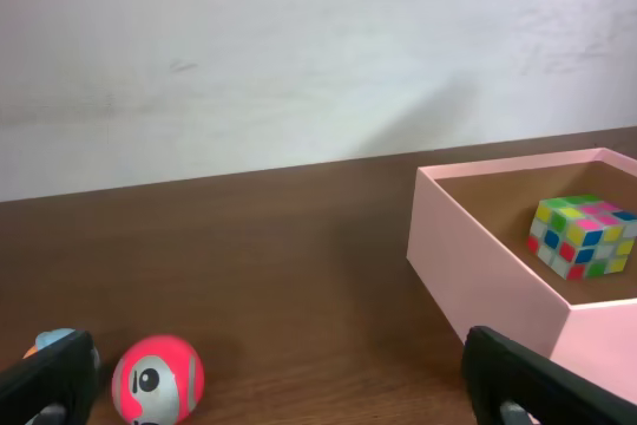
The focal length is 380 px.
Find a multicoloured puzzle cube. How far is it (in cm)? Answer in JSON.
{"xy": [583, 230], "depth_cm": 31.7}
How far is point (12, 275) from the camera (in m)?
0.423
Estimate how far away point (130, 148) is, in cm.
58.6
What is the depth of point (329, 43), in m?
0.559
